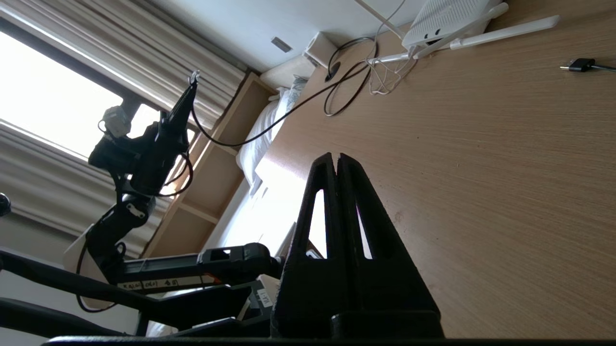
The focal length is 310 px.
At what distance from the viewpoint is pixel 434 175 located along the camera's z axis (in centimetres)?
43.8

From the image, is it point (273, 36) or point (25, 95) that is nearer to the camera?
point (273, 36)

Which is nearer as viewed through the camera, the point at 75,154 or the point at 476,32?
the point at 476,32

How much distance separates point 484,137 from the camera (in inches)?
15.57

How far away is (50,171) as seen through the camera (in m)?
2.15

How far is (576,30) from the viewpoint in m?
0.36

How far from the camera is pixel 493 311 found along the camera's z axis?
0.945 ft

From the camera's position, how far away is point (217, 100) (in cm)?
221.4

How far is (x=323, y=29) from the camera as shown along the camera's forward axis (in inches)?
40.98

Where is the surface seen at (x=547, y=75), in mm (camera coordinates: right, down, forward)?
(279, -115, 359)

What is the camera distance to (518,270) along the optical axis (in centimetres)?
28.8

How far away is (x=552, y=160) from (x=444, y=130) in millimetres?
167

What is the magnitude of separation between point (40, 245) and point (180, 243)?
940 mm

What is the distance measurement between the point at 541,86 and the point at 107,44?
2.36 m

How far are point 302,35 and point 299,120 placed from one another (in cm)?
33.8

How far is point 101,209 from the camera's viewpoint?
7.481 feet

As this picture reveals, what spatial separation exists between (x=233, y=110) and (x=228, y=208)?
29.97 inches

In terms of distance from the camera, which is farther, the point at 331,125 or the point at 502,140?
the point at 331,125

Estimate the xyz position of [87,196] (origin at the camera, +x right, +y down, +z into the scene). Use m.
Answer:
(-1.592, 0.164, 2.247)

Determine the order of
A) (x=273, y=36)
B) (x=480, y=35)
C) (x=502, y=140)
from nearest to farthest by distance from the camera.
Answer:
1. (x=502, y=140)
2. (x=480, y=35)
3. (x=273, y=36)

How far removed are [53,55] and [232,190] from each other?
4.892 ft

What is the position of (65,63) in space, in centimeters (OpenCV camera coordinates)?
(-162.8, -74.7, 208.8)

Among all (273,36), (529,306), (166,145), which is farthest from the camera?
(273,36)
